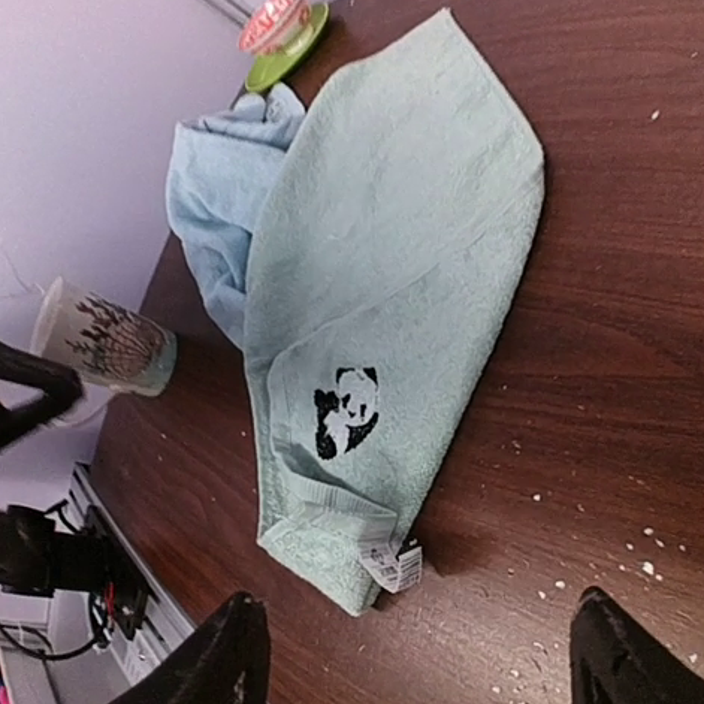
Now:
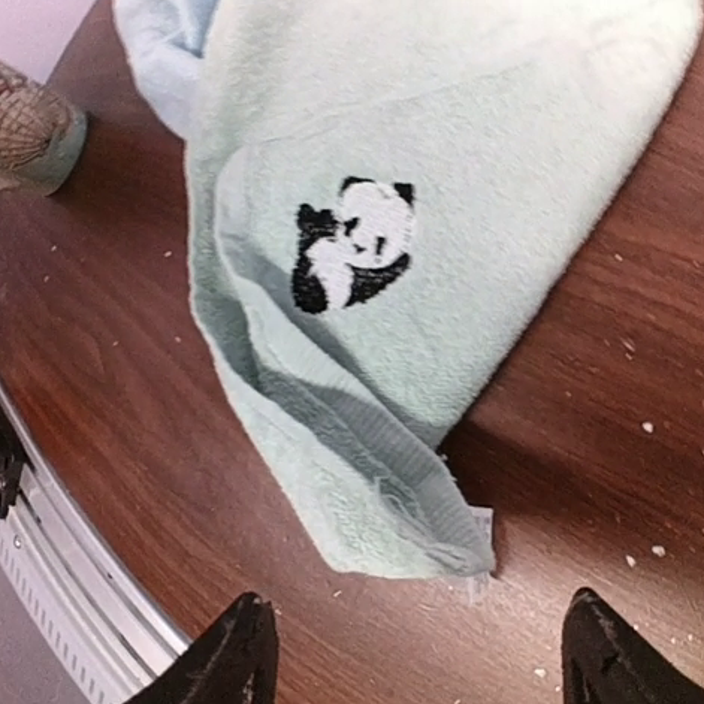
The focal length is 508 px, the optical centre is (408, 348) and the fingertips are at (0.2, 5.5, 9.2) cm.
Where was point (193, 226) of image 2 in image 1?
[254, 412]
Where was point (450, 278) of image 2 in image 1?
[399, 424]
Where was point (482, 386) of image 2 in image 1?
[426, 489]
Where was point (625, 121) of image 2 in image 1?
[489, 294]
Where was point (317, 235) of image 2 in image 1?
[328, 409]
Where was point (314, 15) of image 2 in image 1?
[313, 253]
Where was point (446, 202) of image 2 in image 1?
[394, 375]
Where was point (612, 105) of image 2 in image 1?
[482, 284]
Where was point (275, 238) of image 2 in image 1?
[305, 414]
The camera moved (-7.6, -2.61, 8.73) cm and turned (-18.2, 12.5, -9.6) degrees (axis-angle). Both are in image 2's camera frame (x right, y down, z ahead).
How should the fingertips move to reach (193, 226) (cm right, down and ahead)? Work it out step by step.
Same point in image 1: (254, 412)
Lens distortion: too large to triangulate
Depth by eye ≈ 21.7 cm
Right of the camera ≈ -10.0 cm
Down from the camera ≈ -5.7 cm
Offset = (right, down, depth) - fingertips = (-10.0, -5.7, 21.7) - (0.2, 5.5, 9.2) = (-10.2, -11.2, 12.5) cm
Would closing now pinch that exact spot? no
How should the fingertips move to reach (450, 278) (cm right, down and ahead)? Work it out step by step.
Same point in image 1: (399, 424)
Lens distortion: small
With the camera's turn undone = (399, 424) rotated by (18.2, -12.5, 9.6) degrees = (286, 249)
Disparity in x = 286 - 450 = -164 px
Pixels from centre = 286 - 408 = -122 px
Depth = (focal length * move right - pixels from centre * move ahead) / disparity = (508 * (-7.6) - (-122) * 8.73) / (-164) = (-3860.8 - (-1065.06)) / (-164) = -2795.74 / (-164) = 17.0 cm
Right of the camera = (x - centre x) * depth / focal length = (450 - 408) * 17.0 / 508 = 1.4 cm
Down from the camera = (y - centre y) * depth / focal length = (278 - 348) * 17.0 / 508 = -2.3 cm
Offset = (right, down, depth) - fingertips = (1.4, -2.3, 17.0) - (0.2, 5.5, 9.2) = (1.2, -7.8, 7.8) cm
Would closing now pinch that exact spot? no
